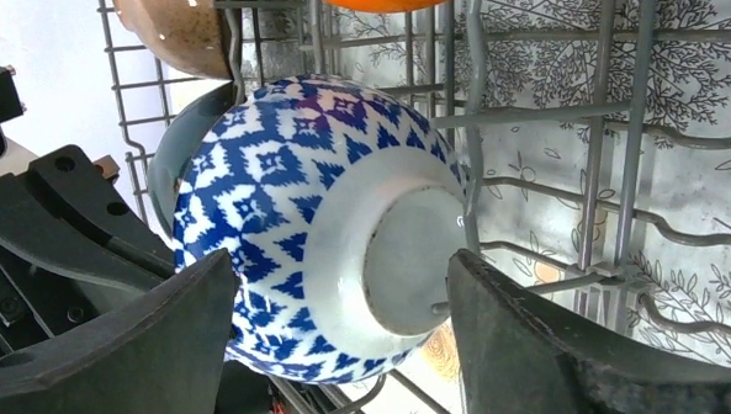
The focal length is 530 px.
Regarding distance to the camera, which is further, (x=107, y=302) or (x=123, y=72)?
(x=123, y=72)

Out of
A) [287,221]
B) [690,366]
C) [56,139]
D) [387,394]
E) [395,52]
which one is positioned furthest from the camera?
[56,139]

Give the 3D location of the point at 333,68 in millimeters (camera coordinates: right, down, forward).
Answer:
(-20, -84, 320)

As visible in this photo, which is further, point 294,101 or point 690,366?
point 294,101

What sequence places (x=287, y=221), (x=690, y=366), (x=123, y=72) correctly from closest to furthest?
(x=690, y=366)
(x=287, y=221)
(x=123, y=72)

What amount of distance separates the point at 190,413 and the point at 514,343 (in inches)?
2.55

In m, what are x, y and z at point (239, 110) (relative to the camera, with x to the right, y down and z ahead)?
(-0.039, -0.030, 0.163)

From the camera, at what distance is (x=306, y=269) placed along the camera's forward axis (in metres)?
0.148

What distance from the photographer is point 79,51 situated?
1.922 feet

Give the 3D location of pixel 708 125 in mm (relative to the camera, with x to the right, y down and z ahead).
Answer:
(103, -25, 163)

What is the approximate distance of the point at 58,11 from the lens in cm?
55.9

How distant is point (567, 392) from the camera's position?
0.234 ft

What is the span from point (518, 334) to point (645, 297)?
125 millimetres

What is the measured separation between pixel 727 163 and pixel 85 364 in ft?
0.573

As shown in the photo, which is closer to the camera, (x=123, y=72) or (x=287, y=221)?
(x=287, y=221)

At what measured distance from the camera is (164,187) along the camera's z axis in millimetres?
305

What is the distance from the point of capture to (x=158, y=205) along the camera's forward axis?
0.315 meters

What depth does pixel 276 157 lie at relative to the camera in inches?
5.89

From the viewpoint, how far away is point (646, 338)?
7.75 inches

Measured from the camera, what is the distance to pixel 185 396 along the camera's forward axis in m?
0.102

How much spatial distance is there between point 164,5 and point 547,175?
8.30 inches

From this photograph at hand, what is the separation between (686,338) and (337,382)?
0.118 meters

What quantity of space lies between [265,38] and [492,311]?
317 millimetres
